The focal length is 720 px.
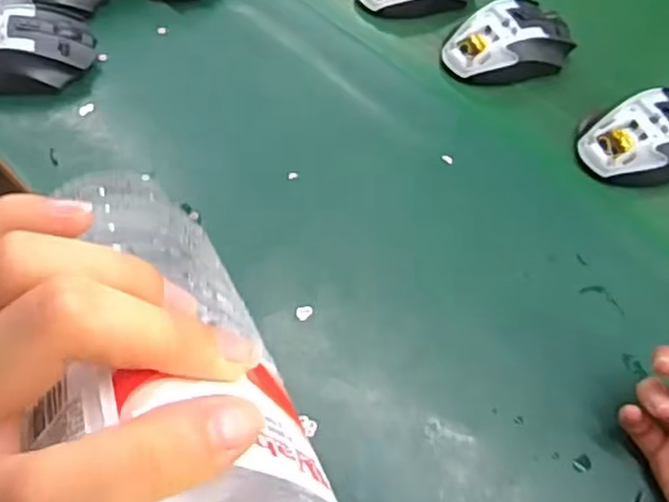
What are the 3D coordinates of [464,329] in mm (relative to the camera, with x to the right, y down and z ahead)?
(84, 51, 483)

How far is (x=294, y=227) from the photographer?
1.671 ft

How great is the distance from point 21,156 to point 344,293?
0.258 m

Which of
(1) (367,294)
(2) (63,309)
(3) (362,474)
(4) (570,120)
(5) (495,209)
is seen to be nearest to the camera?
(2) (63,309)

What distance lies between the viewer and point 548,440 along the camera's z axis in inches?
17.65

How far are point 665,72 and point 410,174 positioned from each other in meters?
0.450

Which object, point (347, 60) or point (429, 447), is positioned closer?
point (429, 447)

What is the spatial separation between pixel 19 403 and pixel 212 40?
1.682ft

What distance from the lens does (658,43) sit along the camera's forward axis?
0.823 metres

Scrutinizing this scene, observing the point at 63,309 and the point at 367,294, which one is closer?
the point at 63,309

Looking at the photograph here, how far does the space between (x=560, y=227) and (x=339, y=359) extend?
19.5cm

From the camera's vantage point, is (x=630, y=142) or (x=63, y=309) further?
(x=630, y=142)

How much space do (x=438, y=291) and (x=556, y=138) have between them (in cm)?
18.2

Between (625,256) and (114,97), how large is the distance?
403mm

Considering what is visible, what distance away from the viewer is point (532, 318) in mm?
495

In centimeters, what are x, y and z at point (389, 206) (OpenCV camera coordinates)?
(3.9, -3.3, 52.5)

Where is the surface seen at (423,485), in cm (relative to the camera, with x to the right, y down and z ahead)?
(5.0, 13.5, 42.8)

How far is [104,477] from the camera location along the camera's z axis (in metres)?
0.114

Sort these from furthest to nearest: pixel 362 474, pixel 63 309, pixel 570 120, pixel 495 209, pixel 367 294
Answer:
pixel 570 120 → pixel 495 209 → pixel 367 294 → pixel 362 474 → pixel 63 309

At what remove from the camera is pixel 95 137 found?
0.533 metres

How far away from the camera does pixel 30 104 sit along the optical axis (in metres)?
0.537

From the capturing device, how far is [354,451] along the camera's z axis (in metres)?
0.432

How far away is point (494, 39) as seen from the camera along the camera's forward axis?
1.984 ft
